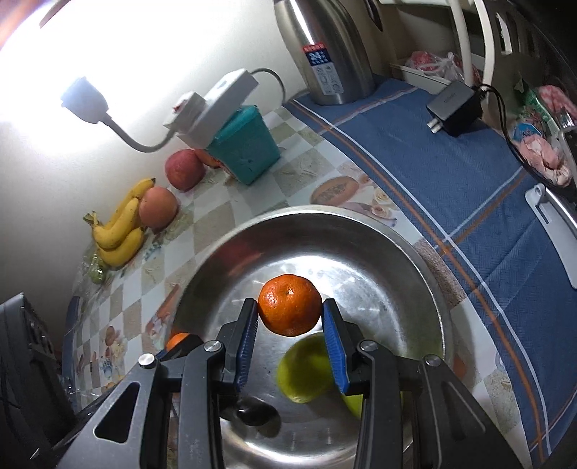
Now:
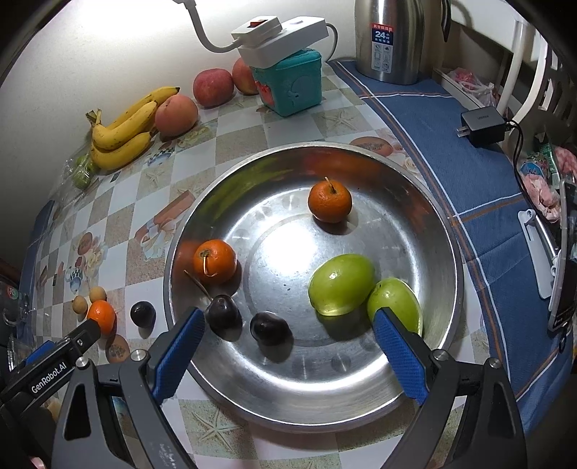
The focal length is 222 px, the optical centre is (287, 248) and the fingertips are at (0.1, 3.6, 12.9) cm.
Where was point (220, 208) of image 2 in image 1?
[200, 301]
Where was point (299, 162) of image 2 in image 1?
[262, 237]
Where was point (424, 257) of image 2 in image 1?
[407, 310]
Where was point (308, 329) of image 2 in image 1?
[292, 407]
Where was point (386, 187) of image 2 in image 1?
[350, 241]
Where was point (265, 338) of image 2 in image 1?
[250, 421]
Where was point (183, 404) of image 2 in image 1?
out of view
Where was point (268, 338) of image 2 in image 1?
[253, 421]
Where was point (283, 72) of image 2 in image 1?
[227, 143]
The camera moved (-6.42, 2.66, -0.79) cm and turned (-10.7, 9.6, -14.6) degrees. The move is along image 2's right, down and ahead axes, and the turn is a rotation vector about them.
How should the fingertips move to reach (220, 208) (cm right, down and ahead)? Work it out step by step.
Match in image 1: (200, 301)
Lens distortion: too large to triangulate
Estimated depth: about 19.8 cm
Right of the camera: about -6.2 cm
Down from the camera: about -3.7 cm
From the fingertips = (right, down, depth) - fingertips = (-6.2, -3.7, 19.8) - (0.1, 3.6, 12.9) = (-6.3, -7.3, 6.9) cm
Would closing now pinch that exact spot? no
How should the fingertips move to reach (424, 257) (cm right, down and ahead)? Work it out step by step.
Match in image 1: (407, 310)
Lens distortion: too large to triangulate
Estimated depth: about 15.6 cm
Right of the camera: about 11.3 cm
Down from the camera: about 0.7 cm
From the fingertips = (right, down, depth) - fingertips = (11.3, 0.7, 15.6) - (0.1, 3.6, 12.9) = (11.2, -2.9, 2.7) cm
Would closing now pinch that exact spot? no
